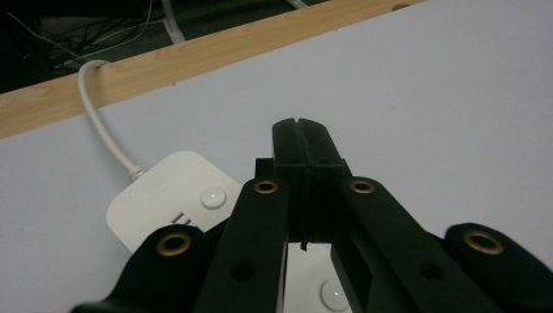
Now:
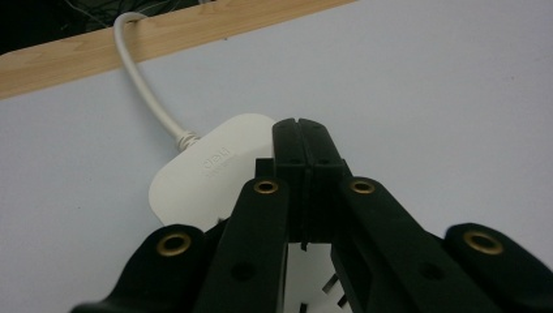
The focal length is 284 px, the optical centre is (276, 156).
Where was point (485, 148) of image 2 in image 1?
[372, 164]
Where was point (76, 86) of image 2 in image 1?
[45, 131]
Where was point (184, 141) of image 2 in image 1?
[135, 174]
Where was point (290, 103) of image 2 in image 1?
[225, 137]
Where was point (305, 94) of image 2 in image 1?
[238, 129]
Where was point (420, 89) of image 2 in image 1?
[328, 120]
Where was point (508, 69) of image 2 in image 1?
[396, 101]
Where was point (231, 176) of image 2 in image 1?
[168, 200]
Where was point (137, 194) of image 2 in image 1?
[100, 218]
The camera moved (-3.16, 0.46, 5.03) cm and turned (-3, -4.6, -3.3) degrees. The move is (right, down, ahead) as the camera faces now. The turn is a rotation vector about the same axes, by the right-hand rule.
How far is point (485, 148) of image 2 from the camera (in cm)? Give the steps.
Same point in image 1: (372, 164)
Lens distortion: small
Without the rotation = (372, 164) rotated by (3, 4.6, 3.3) degrees = (398, 155)
Shift in x = 398 - 485 = -87 px
Pixels from centre = 398 - 276 = 122 px
Depth = (focal length * move right - pixels from centre * move ahead) / shift = (284 * (-3.16) - 122 * 5.03) / (-87) = (-897.44 - 613.66) / (-87) = -1511.1 / (-87) = 17.4 cm
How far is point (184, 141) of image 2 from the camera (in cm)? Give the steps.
Same point in image 1: (135, 174)
Lens distortion: small
Without the rotation = (135, 174) rotated by (3, 4.6, 3.3) degrees = (162, 152)
Shift in x = 162 - 184 = -22 px
Pixels from centre = 162 - 276 = -114 px
Depth = (focal length * move right - pixels from centre * move ahead) / shift = (284 * (-3.16) - (-114) * 5.03) / (-22) = (-897.44 - (-573.42)) / (-22) = -324.02 / (-22) = 14.7 cm
